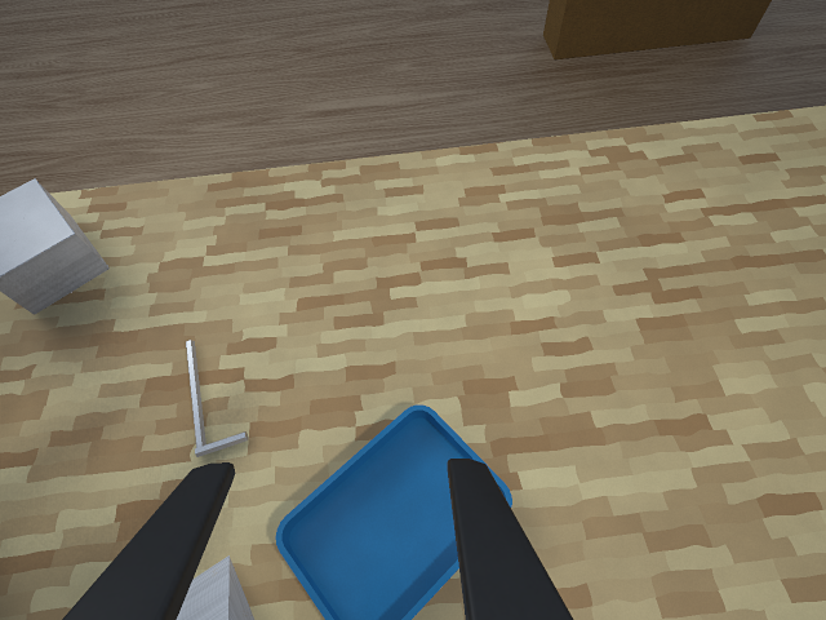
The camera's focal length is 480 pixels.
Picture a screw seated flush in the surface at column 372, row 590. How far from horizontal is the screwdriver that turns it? roughly 90 deg
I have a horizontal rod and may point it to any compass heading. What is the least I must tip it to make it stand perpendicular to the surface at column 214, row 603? roughly 45 deg
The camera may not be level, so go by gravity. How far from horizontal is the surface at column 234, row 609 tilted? roughly 89 deg
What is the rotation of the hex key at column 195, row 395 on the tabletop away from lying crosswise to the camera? roughly 71 deg
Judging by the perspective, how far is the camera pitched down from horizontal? roughly 59 deg
